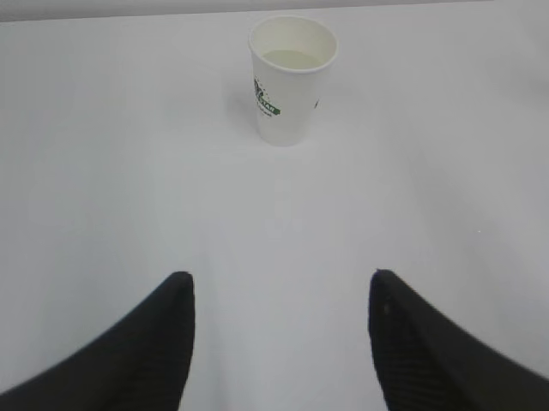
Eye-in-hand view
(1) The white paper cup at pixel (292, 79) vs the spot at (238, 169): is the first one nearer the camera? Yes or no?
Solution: yes
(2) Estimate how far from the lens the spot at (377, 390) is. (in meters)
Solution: 0.329 meters.
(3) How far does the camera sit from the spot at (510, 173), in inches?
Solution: I'd say 18.8 inches.
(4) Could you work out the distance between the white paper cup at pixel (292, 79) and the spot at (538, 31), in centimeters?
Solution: Straight line: 49.7 centimeters.
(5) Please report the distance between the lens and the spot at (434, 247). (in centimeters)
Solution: The spot at (434, 247) sits about 41.1 centimeters away.
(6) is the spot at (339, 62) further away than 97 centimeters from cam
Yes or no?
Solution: no
